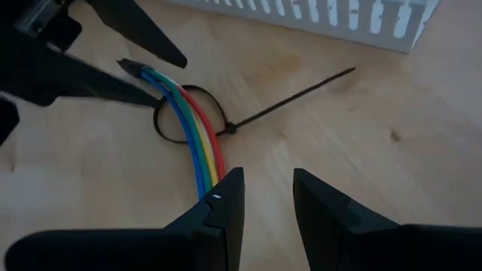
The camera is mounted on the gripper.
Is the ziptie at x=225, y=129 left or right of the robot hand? left
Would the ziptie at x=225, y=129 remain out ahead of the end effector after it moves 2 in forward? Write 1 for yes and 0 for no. 1
